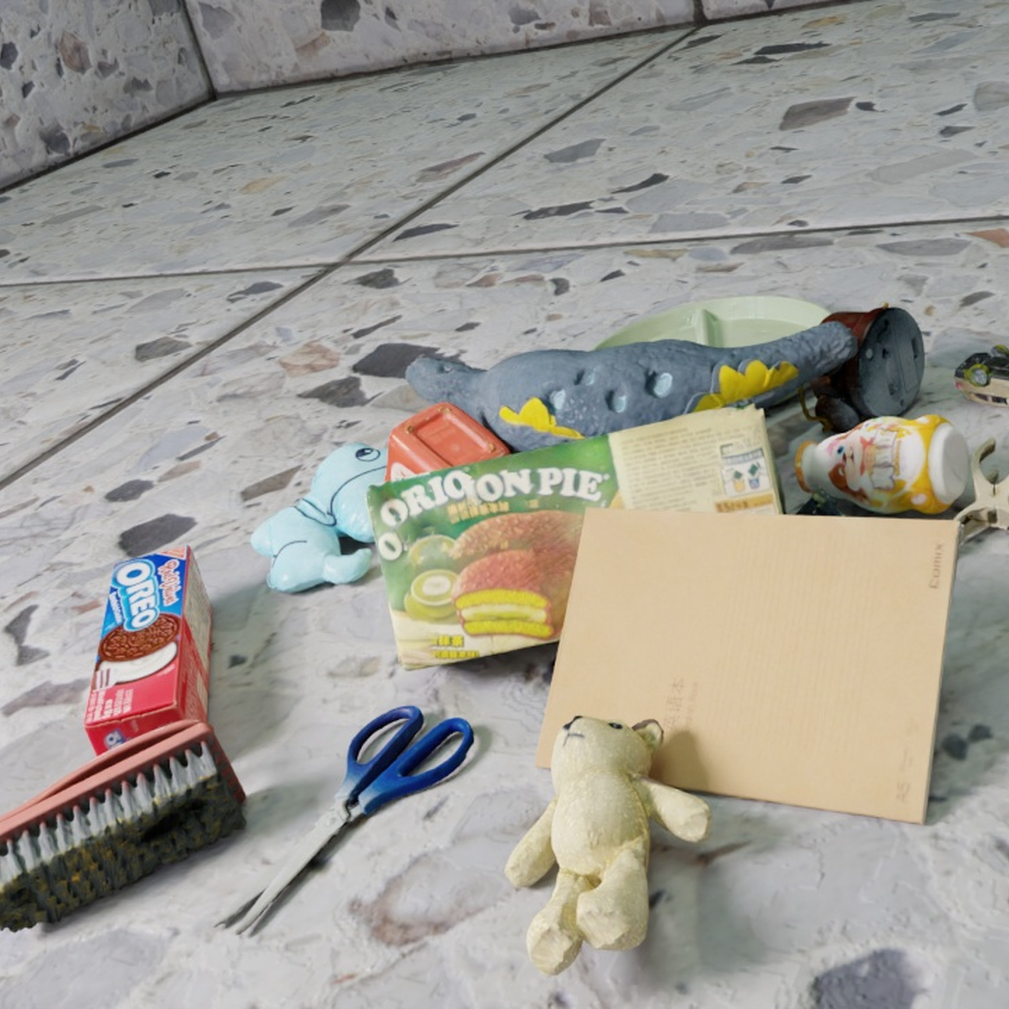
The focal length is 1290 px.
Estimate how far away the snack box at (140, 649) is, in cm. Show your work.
Edge pixels: (154, 552), (146, 734)
True size: about 11.7 cm
Size in pixels = sqrt((154 - 146)^2 + (734 - 552)^2) = 182 px
Distance = focal length * true size / size in pixels = 1290 * 11.7 / 182 = 82.9 cm
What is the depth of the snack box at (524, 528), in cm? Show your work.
Edge pixels: (384, 580), (781, 493)
True size: about 24.3 cm
Size in pixels = sqrt((781 - 384)^2 + (580 - 493)^2) = 406 px
Distance = focal length * true size / size in pixels = 1290 * 24.3 / 406 = 77.2 cm
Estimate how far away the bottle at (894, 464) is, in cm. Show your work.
Edge pixels: (795, 464), (970, 465)
True size: about 11.4 cm
Size in pixels = sqrt((970 - 795)^2 + (465 - 464)^2) = 175 px
Distance = focal length * true size / size in pixels = 1290 * 11.4 / 175 = 84.0 cm
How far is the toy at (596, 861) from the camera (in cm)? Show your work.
Edge pixels: (653, 719), (551, 974)
True size: about 12.6 cm
Size in pixels = sqrt((653 - 551)^2 + (974 - 719)^2) = 275 px
Distance = focal length * true size / size in pixels = 1290 * 12.6 / 275 = 59.1 cm
